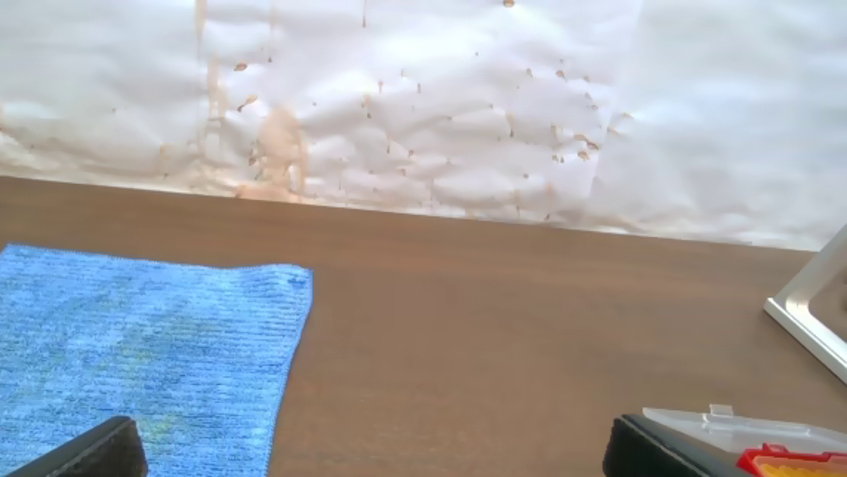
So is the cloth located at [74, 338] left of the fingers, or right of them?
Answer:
Easy: left.
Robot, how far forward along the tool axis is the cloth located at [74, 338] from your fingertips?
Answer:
Approx. 8.4 in.
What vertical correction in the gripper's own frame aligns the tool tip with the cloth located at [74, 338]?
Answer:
Shift 5.3 in down.
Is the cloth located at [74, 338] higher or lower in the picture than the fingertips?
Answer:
In the picture, the cloth located at [74, 338] appears higher than the fingertips.
